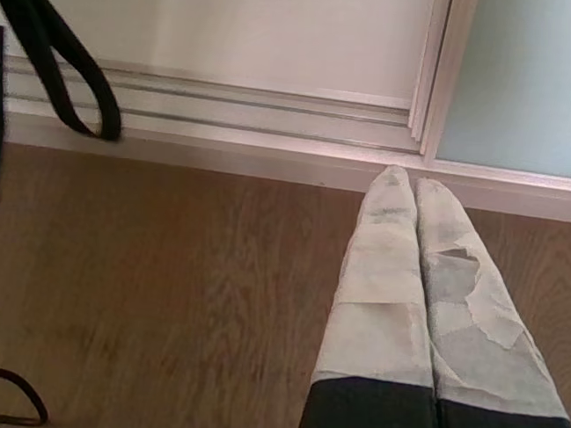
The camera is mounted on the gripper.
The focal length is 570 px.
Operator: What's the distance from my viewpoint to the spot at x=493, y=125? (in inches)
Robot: 23.3
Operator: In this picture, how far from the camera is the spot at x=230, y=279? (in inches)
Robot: 27.9
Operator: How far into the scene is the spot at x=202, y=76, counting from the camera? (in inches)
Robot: 29.8
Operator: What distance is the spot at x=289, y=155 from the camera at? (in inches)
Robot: 28.3
